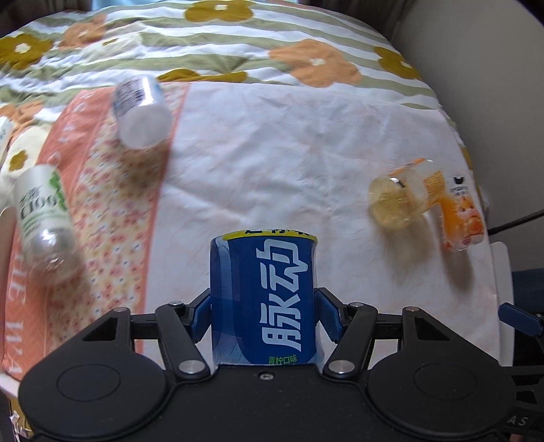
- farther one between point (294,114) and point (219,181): Point (294,114)
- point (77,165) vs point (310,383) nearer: Point (310,383)
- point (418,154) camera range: 31 centimetres
